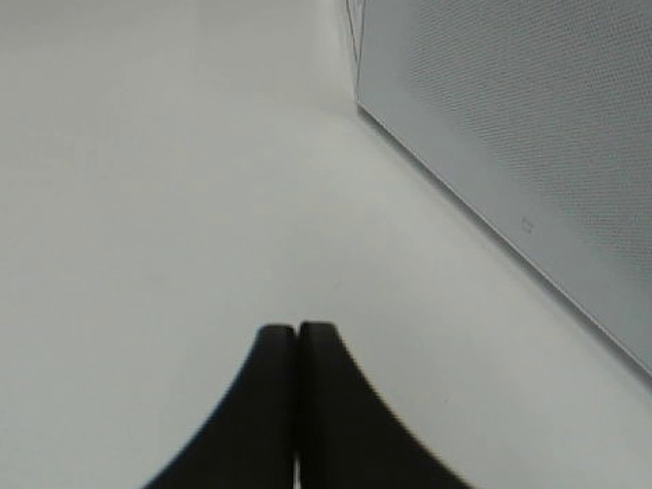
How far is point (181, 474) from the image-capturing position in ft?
0.245

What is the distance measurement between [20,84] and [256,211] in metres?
0.243

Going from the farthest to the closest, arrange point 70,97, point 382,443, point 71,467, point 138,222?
point 70,97 → point 138,222 → point 71,467 → point 382,443

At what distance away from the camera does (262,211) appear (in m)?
0.471

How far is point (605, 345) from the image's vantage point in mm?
415

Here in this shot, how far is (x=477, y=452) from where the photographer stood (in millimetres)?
372

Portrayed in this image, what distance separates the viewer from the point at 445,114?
1.452 ft

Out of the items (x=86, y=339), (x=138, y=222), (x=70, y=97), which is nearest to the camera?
(x=86, y=339)

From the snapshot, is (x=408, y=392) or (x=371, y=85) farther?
(x=371, y=85)

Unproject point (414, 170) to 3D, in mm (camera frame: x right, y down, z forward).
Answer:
(65, -54, 500)

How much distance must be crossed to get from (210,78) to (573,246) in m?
0.318

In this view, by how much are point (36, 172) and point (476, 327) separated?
0.321 metres

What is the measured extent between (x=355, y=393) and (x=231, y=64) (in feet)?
1.694

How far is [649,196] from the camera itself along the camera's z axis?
0.336 metres

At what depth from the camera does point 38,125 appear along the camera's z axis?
518 mm

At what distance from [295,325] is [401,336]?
2.48 inches

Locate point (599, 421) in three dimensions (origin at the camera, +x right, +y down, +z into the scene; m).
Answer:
(0.146, 0.094, 0.386)

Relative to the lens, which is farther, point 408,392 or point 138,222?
point 138,222

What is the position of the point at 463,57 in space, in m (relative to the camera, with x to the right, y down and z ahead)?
(0.081, -0.111, 0.404)

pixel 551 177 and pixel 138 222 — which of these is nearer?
pixel 551 177

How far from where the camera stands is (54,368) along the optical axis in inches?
15.40

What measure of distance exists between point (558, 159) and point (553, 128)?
1.8 cm

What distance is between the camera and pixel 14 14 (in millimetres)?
611
